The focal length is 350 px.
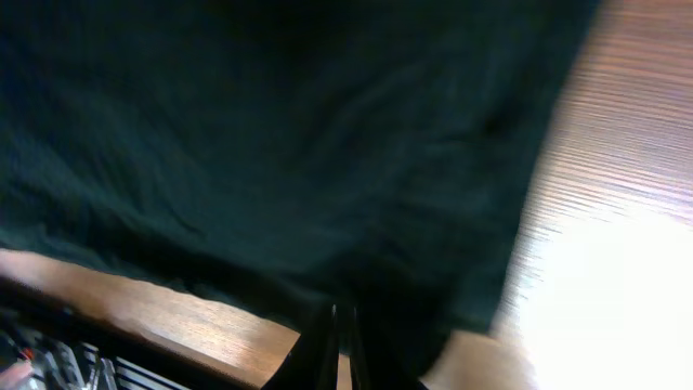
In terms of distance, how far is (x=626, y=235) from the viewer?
155 mm

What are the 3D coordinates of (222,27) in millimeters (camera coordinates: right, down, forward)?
(-60, -83, 175)

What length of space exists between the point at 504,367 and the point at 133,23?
0.946 ft

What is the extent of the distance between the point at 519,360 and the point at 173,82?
25.3cm

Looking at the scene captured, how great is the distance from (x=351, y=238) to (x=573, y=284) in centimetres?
11.5

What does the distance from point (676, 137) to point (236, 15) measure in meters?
0.195

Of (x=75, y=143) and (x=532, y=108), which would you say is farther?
(x=75, y=143)

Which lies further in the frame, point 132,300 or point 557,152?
point 132,300

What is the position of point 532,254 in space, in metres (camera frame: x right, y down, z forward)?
(0.094, 0.030, 0.173)

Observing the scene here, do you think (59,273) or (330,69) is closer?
(330,69)

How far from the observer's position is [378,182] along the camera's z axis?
0.182 meters

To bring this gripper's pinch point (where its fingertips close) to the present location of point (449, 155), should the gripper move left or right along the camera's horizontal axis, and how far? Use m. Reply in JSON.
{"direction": "right", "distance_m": 0.050}

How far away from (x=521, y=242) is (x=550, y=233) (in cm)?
1.4

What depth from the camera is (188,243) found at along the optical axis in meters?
0.248

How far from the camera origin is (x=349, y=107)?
0.561ft

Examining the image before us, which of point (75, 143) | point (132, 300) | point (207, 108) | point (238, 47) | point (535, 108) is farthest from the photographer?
point (132, 300)

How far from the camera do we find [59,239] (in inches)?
11.77

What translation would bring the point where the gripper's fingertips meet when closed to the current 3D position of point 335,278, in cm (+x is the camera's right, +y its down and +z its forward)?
(-0.5, 1.9, 12.6)

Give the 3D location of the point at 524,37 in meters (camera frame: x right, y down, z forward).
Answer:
(0.071, -0.061, 0.136)

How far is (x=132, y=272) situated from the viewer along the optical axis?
28.1cm

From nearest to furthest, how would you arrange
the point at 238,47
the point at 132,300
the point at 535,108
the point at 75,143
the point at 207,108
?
1. the point at 535,108
2. the point at 238,47
3. the point at 207,108
4. the point at 75,143
5. the point at 132,300

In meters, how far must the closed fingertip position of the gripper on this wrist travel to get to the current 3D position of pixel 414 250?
0.105

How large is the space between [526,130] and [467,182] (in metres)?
0.034

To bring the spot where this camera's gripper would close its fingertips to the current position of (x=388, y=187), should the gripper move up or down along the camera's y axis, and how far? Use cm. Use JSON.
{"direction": "up", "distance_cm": 3.8}

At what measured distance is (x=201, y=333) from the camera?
0.976 feet

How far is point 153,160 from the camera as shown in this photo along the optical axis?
22.5 centimetres

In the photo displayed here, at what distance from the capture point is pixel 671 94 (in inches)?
5.13
